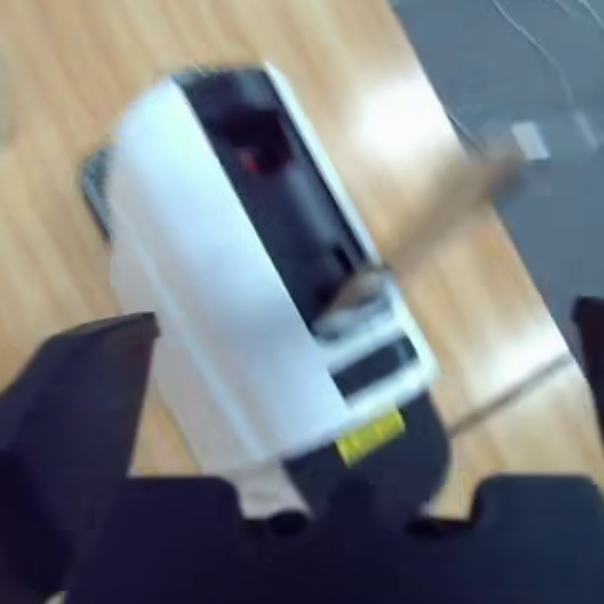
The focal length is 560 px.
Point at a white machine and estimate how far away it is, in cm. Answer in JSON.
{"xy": [238, 236], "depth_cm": 26.7}
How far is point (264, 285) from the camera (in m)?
0.267
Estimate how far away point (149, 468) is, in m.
0.422
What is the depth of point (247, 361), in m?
0.280
